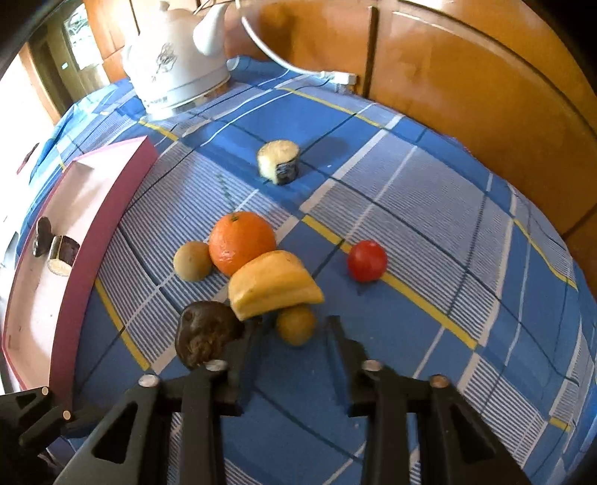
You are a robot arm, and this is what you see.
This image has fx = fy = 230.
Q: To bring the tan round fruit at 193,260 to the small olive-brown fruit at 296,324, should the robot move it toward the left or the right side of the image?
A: Right
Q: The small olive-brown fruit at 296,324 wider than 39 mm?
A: No
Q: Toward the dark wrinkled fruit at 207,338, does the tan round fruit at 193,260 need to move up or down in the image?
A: Down
